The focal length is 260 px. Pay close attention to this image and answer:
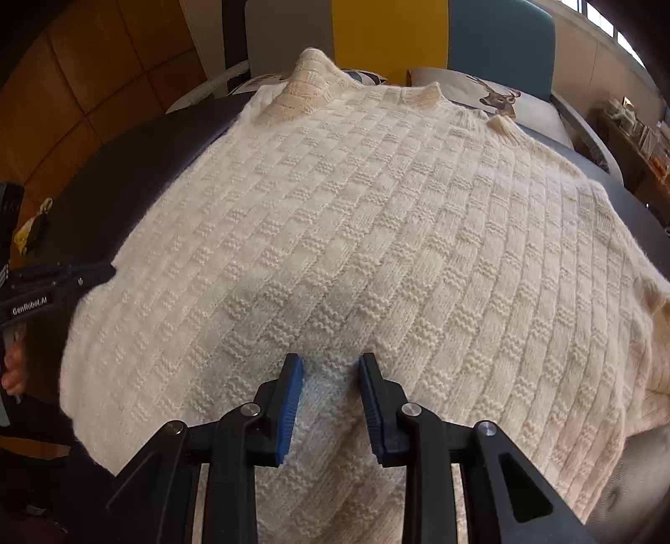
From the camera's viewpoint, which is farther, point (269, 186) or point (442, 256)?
point (269, 186)

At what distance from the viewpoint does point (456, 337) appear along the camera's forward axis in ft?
0.408

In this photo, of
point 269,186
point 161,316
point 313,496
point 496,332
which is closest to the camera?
point 313,496

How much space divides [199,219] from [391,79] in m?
0.840

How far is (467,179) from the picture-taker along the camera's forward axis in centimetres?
17.8

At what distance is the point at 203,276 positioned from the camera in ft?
0.535

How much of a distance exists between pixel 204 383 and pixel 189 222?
136 millimetres

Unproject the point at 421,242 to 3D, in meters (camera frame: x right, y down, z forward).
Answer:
(0.058, -0.030, 0.154)

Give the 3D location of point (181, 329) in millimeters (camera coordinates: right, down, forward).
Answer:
(-96, 25, 146)

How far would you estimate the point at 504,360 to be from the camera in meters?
0.114

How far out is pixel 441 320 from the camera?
0.130 m

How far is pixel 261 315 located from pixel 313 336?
0.033 meters

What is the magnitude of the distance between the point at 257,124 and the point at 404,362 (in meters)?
0.298

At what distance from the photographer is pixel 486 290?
0.134 metres

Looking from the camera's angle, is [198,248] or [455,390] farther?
[198,248]

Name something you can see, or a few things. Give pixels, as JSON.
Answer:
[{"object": "deer-print cushion", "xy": [490, 96]}]

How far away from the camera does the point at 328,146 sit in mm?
214

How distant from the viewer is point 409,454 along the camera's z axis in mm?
63
